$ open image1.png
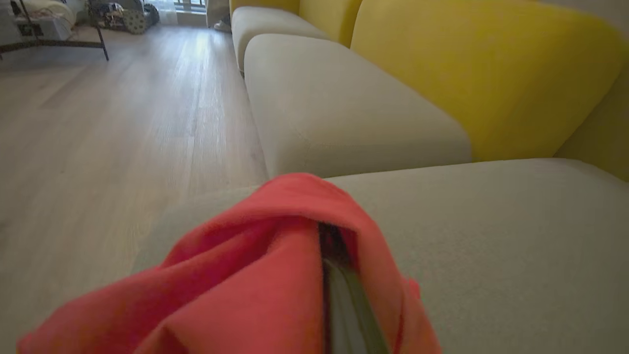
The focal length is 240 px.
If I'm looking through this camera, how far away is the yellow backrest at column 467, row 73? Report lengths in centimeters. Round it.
69 cm
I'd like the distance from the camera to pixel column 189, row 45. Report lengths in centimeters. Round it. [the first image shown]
205 cm
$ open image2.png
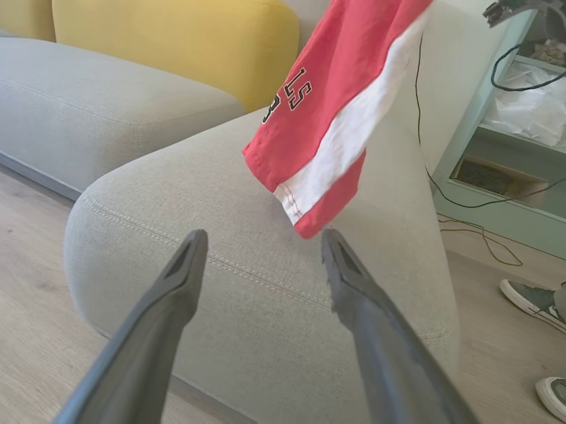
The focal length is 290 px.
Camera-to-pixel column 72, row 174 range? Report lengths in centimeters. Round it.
70 cm
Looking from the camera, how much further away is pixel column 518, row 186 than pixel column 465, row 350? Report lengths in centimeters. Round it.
51 cm
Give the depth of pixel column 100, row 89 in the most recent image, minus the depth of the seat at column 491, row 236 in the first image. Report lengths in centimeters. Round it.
35 cm
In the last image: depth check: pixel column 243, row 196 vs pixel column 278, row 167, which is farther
pixel column 243, row 196
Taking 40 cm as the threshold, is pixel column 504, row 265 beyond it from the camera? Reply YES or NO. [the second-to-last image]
NO
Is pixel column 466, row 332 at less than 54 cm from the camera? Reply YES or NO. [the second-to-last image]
YES
